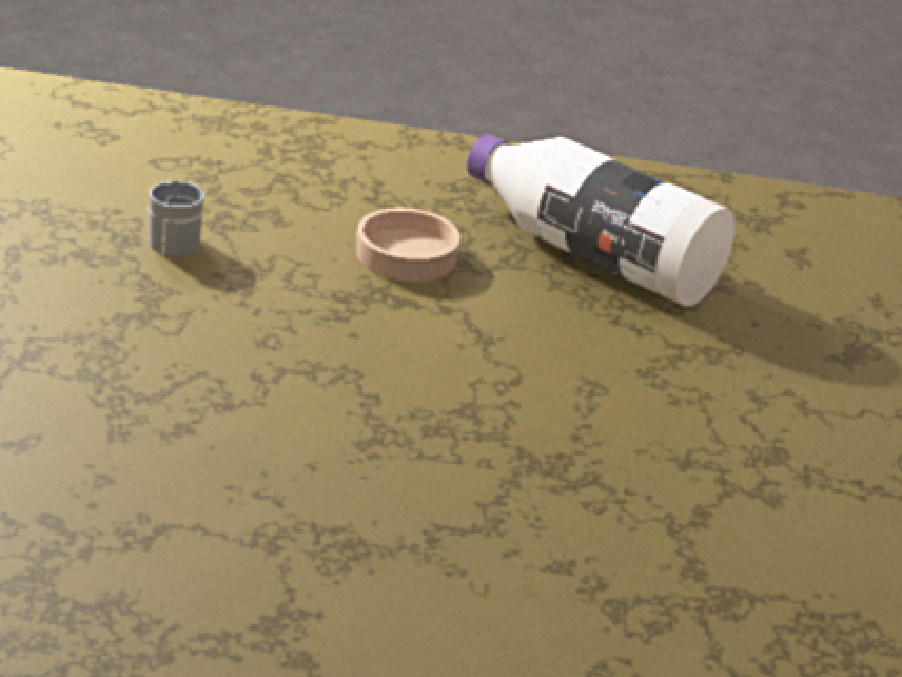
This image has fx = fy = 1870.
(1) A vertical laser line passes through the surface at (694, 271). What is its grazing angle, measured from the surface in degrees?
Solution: 0°.
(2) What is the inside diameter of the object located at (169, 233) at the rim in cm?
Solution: 3.1 cm.
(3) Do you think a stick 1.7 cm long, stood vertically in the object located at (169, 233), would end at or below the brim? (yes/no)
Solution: Yes.
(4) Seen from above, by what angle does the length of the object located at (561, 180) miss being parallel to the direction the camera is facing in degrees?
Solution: 55°.
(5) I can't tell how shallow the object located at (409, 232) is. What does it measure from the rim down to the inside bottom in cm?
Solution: 1.3 cm.
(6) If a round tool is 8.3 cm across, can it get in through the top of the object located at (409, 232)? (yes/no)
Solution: No.
